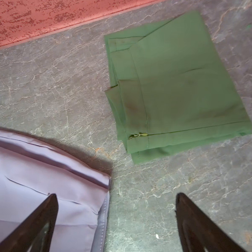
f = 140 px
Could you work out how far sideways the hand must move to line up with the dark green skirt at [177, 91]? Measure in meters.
right 0.104 m
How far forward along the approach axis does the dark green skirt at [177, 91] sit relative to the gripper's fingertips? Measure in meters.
about 0.174 m
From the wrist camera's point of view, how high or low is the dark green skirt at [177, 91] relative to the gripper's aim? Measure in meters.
up 0.027 m
